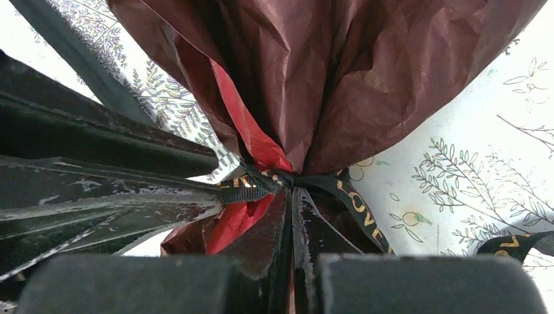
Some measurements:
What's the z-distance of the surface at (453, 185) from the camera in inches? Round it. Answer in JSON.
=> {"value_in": 7}
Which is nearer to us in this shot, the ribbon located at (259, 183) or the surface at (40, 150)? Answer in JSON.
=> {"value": "surface at (40, 150)"}
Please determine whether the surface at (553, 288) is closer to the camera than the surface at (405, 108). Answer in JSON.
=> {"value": false}
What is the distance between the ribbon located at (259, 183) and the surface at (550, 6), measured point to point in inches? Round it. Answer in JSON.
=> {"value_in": 6}
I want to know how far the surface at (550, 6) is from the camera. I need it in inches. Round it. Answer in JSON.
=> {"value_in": 6}
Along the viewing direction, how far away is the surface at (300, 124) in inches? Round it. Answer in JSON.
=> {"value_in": 5}
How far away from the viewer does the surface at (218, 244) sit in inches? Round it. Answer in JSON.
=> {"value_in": 6}
